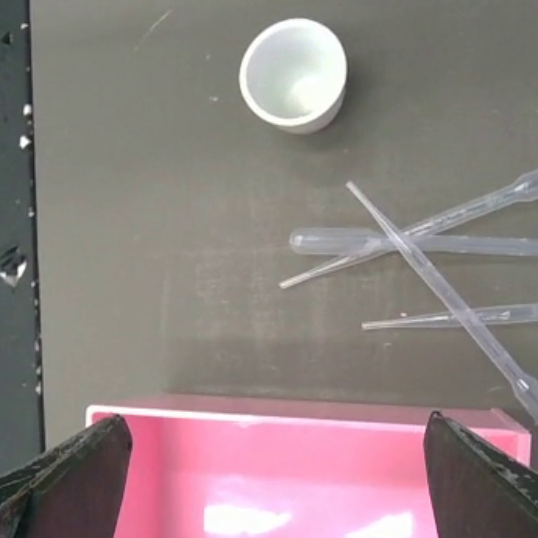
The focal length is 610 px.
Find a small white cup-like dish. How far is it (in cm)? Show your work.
Location: (293, 69)
Opposite edges: (246, 51), (344, 96)
Size in pixels = √((344 − 246)² + (96 − 51)²) = 108 px
True size ≈ 4.8 cm
Distance from the camera = focal length × true size ÷ size in pixels = 610 × 4.8 ÷ 108 = 27.1 cm
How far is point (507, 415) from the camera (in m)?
0.28
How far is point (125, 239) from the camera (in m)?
0.32
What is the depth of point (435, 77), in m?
0.28
